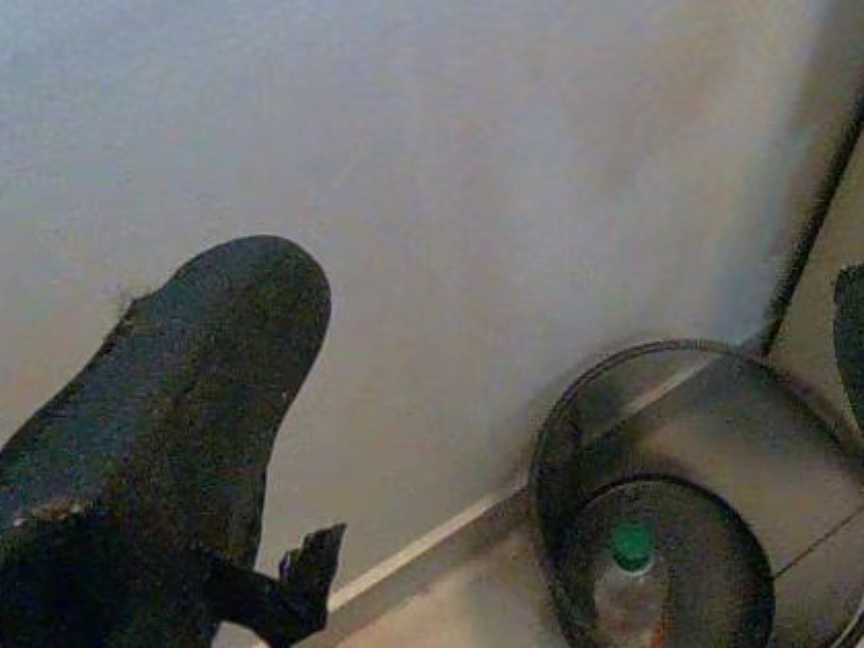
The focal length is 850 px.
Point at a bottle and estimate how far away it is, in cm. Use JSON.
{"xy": [630, 589], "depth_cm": 70.3}
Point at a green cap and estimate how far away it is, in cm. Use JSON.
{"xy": [630, 540], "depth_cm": 68.1}
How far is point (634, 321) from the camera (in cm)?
68.3
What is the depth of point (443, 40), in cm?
35.4
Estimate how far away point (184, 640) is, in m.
0.070
